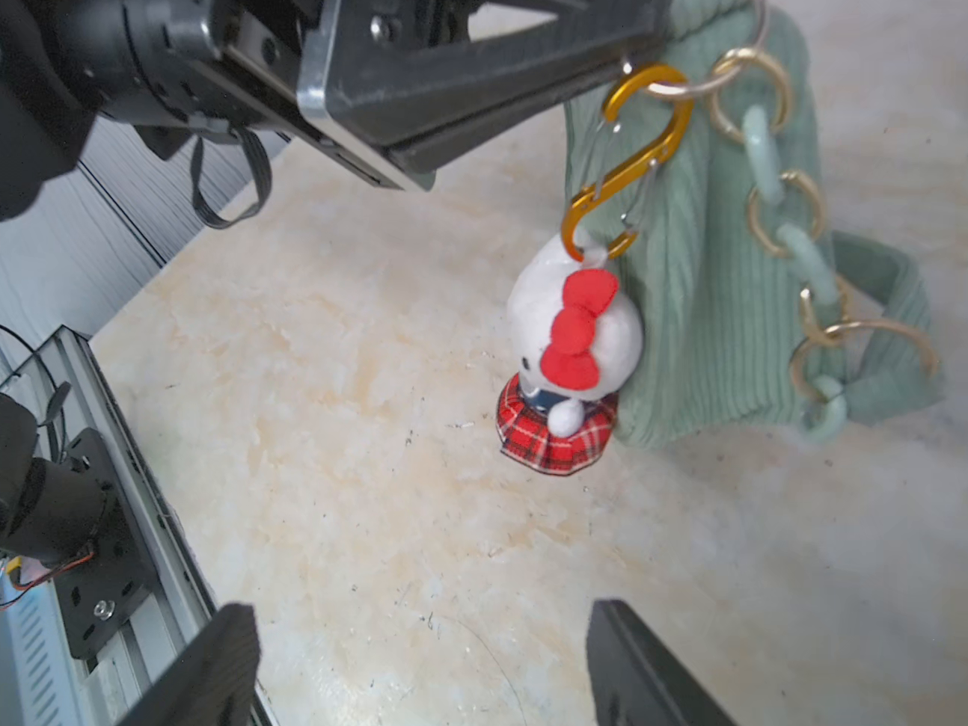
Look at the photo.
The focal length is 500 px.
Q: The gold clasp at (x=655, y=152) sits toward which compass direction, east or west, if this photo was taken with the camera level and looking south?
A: west
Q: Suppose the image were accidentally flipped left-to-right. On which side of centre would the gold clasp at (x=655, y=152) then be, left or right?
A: left
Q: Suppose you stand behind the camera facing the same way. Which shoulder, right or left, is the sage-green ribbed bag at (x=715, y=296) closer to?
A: right
